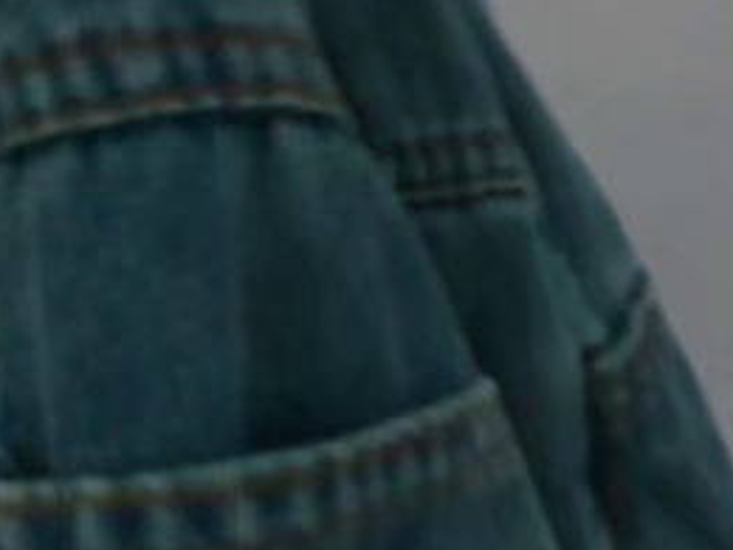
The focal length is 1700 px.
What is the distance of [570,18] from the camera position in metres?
0.412

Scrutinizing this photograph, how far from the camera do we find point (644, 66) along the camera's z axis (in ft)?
1.320

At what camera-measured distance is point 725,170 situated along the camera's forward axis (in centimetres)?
39.8

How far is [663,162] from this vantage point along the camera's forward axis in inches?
16.09

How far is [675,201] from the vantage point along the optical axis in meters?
0.411

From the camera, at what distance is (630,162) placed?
41.6 cm
